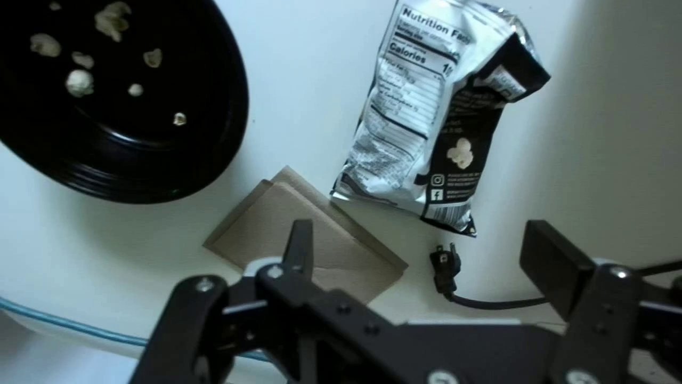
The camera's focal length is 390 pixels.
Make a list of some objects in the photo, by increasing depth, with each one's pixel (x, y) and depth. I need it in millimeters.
- popcorn bag: [446, 71]; 234 mm
- popcorn piece: [110, 21]; 267 mm
- popcorn piece: [45, 45]; 268 mm
- popcorn piece: [87, 61]; 280 mm
- popcorn piece: [153, 58]; 280 mm
- popcorn piece: [79, 83]; 280 mm
- black bowl: [165, 115]; 305 mm
- popcorn piece: [179, 119]; 305 mm
- black power plug: [446, 264]; 364 mm
- brown paper napkin: [347, 257]; 380 mm

